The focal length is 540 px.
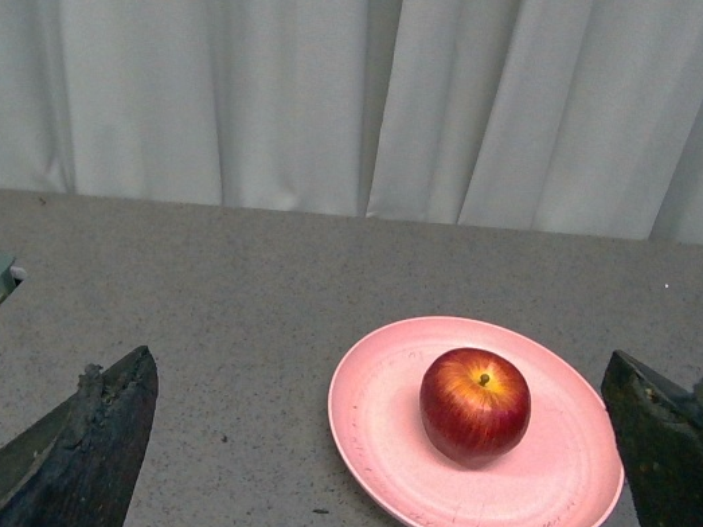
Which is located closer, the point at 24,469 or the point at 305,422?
the point at 24,469

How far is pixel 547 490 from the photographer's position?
15.51 inches

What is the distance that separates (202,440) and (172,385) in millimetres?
67

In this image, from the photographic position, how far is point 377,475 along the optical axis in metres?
0.386

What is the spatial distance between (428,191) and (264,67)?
0.261m

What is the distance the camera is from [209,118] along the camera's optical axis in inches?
26.18

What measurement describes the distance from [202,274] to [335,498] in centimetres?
30.5

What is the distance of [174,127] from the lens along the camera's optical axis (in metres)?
0.672

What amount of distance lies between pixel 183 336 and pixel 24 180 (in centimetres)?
40.7

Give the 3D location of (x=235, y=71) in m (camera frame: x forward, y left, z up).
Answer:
(0.637, 0.139, 0.229)

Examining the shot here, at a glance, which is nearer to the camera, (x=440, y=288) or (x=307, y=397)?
(x=307, y=397)

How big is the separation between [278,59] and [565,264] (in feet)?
1.410

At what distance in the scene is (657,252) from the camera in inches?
28.88

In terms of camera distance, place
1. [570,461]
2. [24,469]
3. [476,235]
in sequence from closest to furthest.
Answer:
[24,469] → [570,461] → [476,235]

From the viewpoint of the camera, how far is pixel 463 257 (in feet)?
2.202

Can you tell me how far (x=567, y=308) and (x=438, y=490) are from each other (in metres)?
0.302

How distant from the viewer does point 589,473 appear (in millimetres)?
402

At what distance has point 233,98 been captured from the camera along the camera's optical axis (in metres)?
0.655

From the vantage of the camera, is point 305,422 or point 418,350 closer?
point 305,422

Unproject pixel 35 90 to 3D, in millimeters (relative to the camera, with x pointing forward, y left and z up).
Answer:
(661, 402, 220)

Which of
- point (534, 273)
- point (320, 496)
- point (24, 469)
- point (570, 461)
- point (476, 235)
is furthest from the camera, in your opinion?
point (476, 235)

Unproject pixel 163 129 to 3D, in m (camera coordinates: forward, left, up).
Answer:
(0.673, 0.240, 0.170)

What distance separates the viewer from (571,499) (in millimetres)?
387
